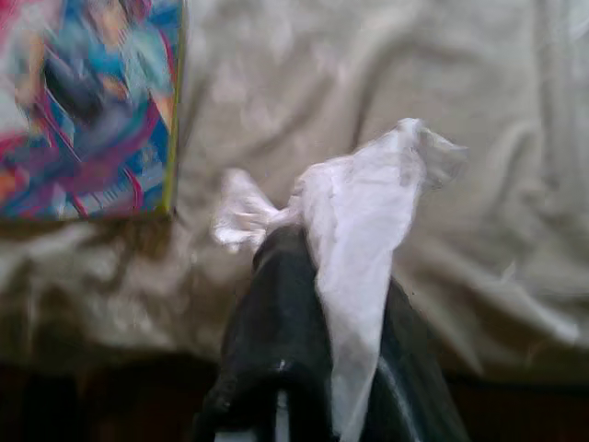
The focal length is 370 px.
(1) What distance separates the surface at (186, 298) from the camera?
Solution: around 221 millimetres
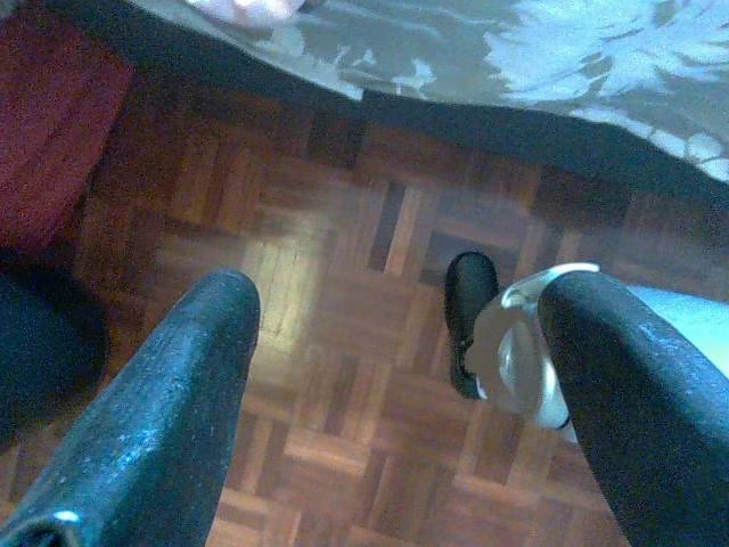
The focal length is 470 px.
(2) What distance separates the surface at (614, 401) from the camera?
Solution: around 74 millimetres
